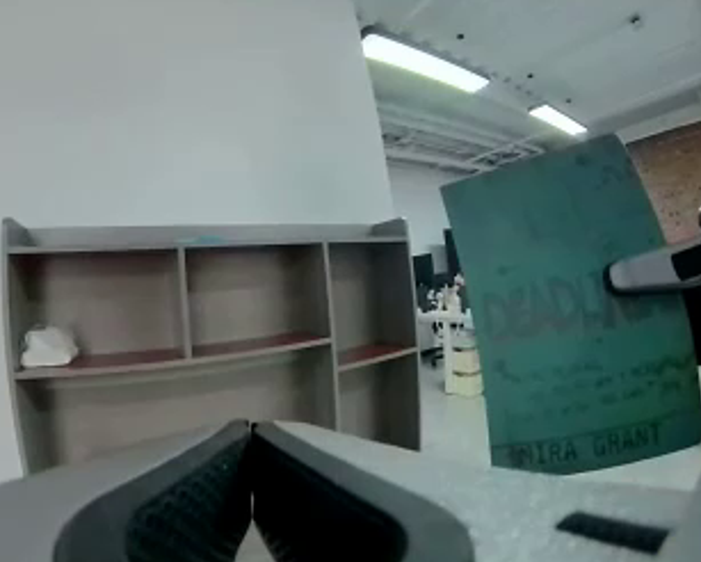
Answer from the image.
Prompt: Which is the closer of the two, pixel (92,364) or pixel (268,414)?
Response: pixel (92,364)

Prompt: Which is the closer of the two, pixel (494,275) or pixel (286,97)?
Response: pixel (494,275)

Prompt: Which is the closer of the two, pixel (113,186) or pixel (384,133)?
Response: pixel (113,186)

